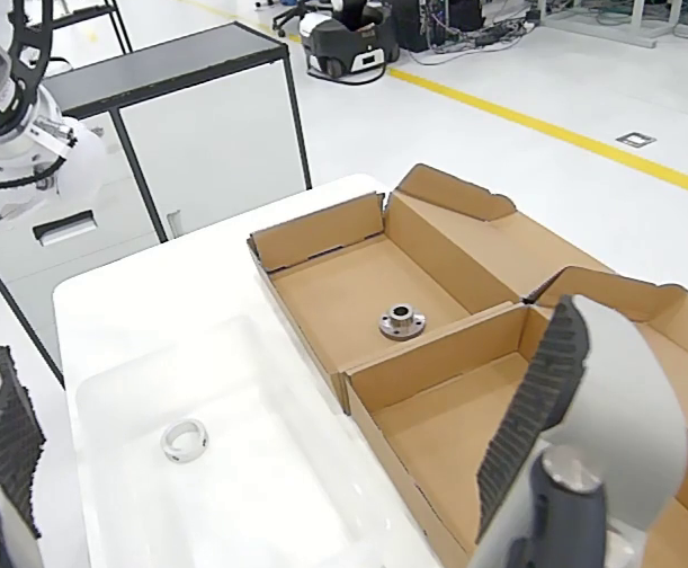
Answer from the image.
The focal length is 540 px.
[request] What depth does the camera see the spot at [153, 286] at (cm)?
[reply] Around 83cm.
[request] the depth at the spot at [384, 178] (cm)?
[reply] Around 265cm.
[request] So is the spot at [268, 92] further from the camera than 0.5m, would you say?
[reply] Yes.
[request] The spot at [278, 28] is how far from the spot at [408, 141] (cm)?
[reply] Around 198cm.
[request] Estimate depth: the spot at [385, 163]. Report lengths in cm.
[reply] Around 276cm.
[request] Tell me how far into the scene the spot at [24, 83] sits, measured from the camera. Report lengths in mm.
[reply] Around 407mm.
